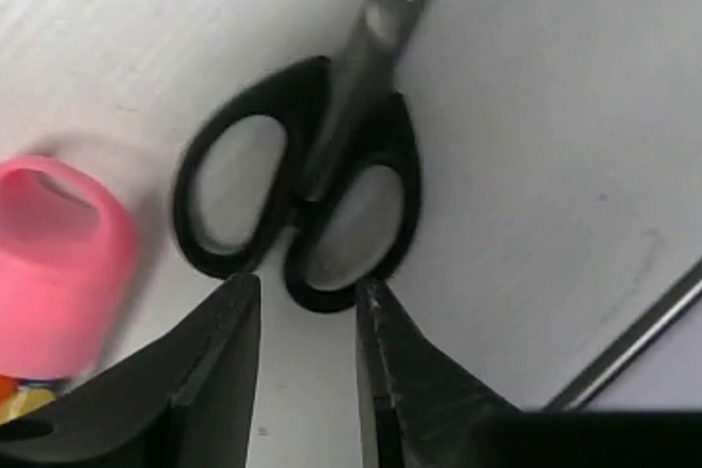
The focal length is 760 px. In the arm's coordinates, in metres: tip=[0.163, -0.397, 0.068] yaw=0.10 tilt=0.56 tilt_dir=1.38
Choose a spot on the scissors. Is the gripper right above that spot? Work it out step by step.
Scissors: at (340, 114)
Spot straight below the gripper: (279, 207)
Error right in the picture ≈ 0.016 m
Error up in the picture ≈ 0.025 m
Picture right, in the arm's axes = (cos(yaw), sin(yaw)) = (cos(0.10), sin(0.10)) = (0.995, 0.100)
Picture up, in the arm's axes = (-sin(yaw), cos(yaw)) = (-0.100, 0.995)
Move = error right × picture right + error up × picture up = 0.016 × (0.995, 0.100) + 0.025 × (-0.100, 0.995) = (0.013, 0.026) m
New position = tip + move = (0.163, -0.397) + (0.013, 0.026) = (0.176, -0.371) m
Distance to move = √(0.013² + 0.026²) = 0.029 m
Lined up (within 0.02 m)? 0.029 ≥ 0.02, so no
